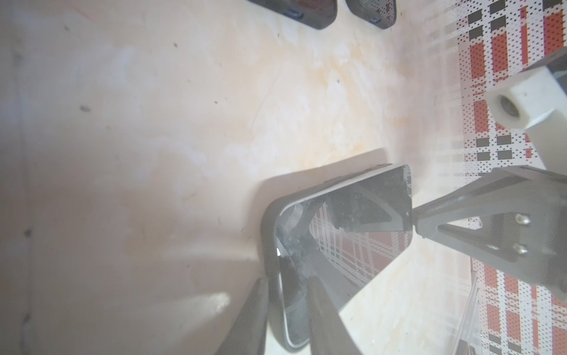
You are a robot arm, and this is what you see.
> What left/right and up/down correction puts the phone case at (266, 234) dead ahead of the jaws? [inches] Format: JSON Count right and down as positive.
{"right_in": -0.3, "down_in": -0.9}
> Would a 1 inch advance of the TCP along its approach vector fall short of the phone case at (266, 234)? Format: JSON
{"estimate": false}
